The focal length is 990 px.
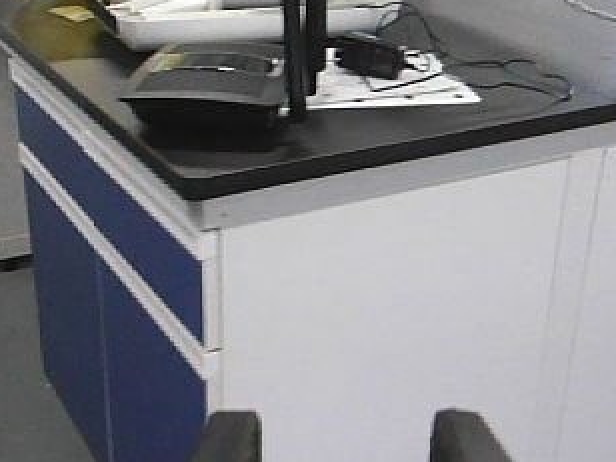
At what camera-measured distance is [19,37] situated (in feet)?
4.999

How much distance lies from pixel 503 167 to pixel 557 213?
0.132 m

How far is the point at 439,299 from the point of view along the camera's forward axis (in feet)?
4.124

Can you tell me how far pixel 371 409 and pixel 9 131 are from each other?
1.452 metres

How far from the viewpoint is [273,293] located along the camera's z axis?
1126 mm

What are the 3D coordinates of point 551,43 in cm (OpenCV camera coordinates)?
(38.3, -29.7, 155.8)

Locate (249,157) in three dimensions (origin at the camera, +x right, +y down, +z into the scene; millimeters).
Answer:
(-63, -79, 1064)

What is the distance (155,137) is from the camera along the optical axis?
1.113 metres

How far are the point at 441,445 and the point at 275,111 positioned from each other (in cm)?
101.2

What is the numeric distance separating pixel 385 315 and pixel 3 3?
95.7 cm

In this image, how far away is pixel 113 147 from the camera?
1281 mm

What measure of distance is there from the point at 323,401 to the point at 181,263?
0.840 feet

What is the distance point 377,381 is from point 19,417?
3.116 feet

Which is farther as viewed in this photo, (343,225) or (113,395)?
(113,395)

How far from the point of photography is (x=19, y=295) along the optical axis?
2.407 m

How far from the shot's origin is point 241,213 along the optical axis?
41.90 inches

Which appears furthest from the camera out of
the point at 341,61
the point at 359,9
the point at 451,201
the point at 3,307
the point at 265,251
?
the point at 3,307

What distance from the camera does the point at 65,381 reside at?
71.76 inches

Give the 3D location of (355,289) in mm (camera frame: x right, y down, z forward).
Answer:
(56, 70, 1182)

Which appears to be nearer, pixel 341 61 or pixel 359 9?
pixel 341 61

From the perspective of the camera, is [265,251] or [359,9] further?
[359,9]

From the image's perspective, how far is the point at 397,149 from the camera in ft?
3.653

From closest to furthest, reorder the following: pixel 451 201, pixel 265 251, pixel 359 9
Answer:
pixel 265 251
pixel 451 201
pixel 359 9
